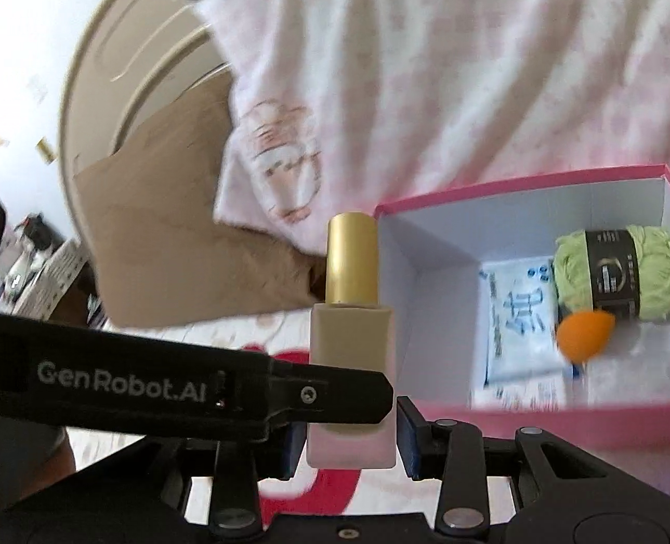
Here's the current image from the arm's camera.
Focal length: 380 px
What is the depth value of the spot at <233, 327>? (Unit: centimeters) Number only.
54.7
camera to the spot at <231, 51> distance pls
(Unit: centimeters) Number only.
35.5
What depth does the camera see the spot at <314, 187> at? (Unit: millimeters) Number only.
394
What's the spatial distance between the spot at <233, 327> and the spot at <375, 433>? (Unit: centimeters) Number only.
46.2
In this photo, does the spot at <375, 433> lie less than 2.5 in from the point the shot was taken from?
no
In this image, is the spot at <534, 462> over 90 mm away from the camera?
no
